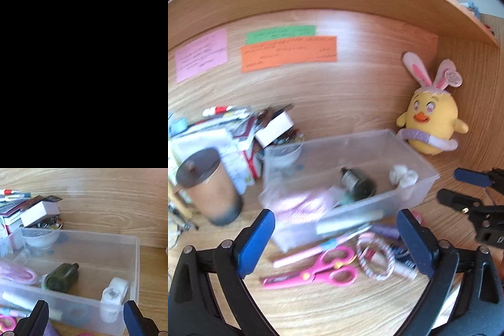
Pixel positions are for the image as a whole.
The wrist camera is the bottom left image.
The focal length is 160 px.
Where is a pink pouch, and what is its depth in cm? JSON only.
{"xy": [4, 270], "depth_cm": 20.7}
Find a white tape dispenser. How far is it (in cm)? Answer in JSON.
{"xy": [113, 293], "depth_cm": 20.2}
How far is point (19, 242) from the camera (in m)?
0.336
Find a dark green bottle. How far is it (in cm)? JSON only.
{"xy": [62, 277], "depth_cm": 24.1}
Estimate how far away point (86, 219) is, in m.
0.392
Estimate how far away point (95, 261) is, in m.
0.328
